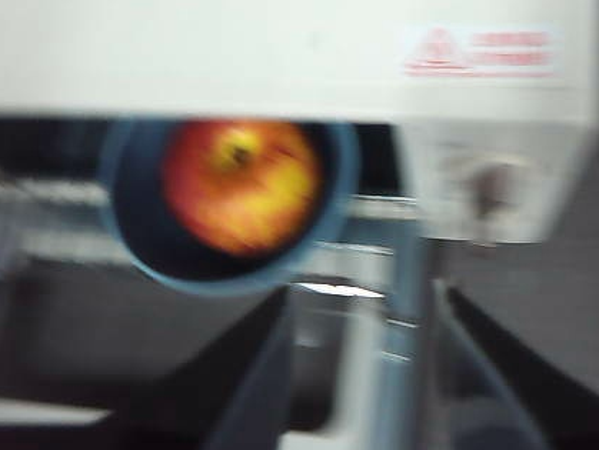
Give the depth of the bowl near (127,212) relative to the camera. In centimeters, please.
31.4 cm
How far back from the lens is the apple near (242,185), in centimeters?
29.2 cm
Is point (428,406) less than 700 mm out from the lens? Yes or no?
yes
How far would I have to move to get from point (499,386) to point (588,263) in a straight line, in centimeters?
33.3 cm
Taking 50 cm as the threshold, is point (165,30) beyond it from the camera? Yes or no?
no
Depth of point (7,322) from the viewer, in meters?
0.458 m
